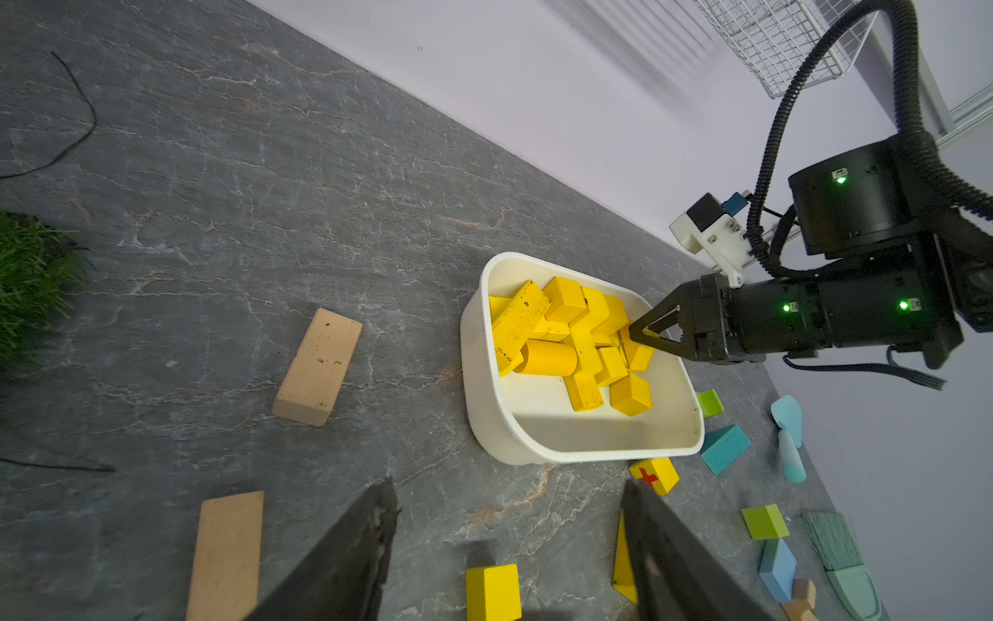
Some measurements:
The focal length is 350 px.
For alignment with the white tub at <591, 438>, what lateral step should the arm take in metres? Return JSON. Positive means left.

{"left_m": -0.087}

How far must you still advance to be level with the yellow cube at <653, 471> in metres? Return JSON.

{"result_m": 0.166}

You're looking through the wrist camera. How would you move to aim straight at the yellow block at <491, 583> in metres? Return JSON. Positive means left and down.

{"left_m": 0.006, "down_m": 0.142}

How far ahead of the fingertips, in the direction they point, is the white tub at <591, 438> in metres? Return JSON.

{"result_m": 0.183}

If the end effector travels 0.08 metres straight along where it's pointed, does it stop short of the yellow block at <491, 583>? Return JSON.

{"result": false}

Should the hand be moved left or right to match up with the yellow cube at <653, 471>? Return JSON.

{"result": "right"}

